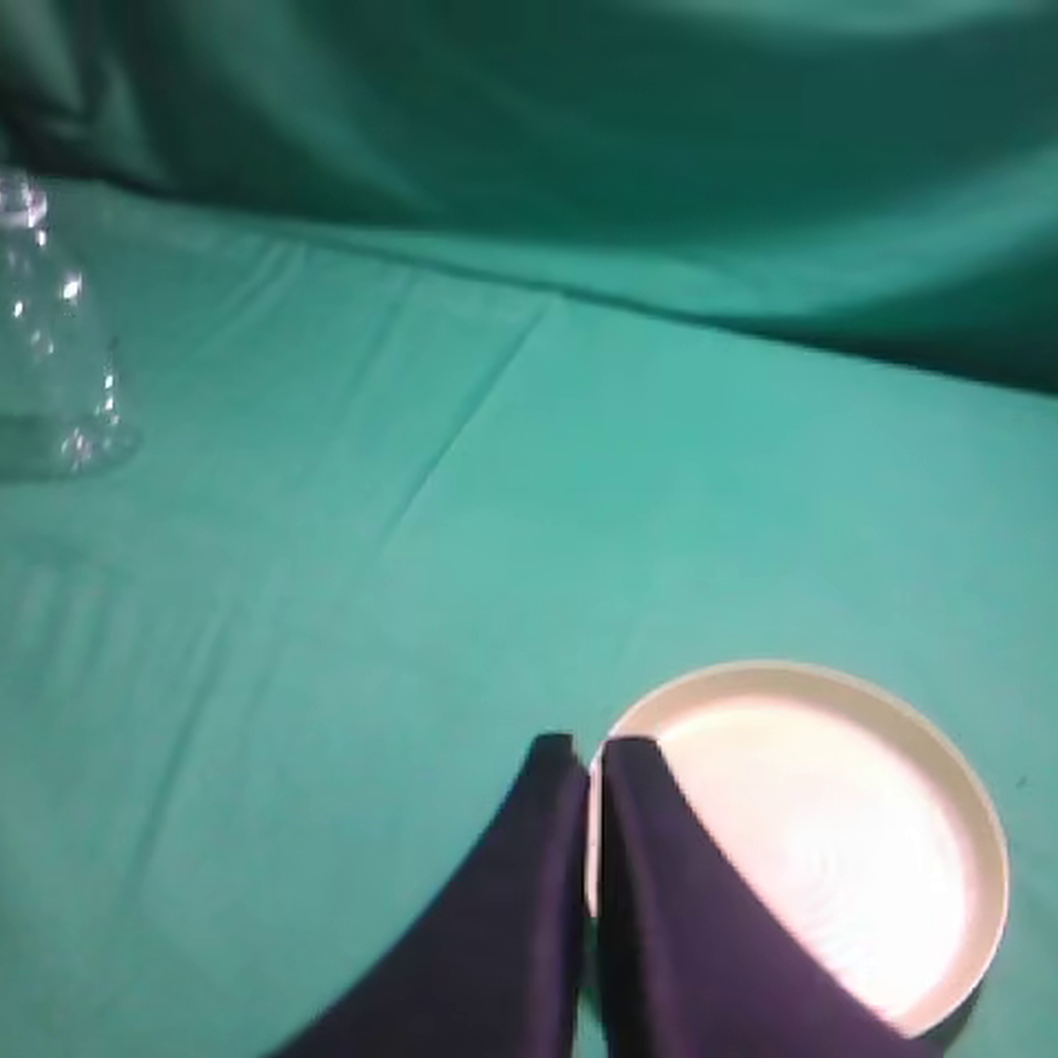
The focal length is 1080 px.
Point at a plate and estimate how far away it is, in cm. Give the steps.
Position in the image: (834, 838)
Edge pixels: (715, 666), (988, 968)
Span in the image = sqrt((988 - 715)^2 + (968 - 666)^2) = 407 px
True span: about 18.0 cm
Distance from the camera = focal length * true span / span in the image = 1080 * 18.0 / 407 = 47.8 cm
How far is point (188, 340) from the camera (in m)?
0.824
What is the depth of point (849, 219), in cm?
77.2
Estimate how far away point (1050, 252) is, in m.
0.732
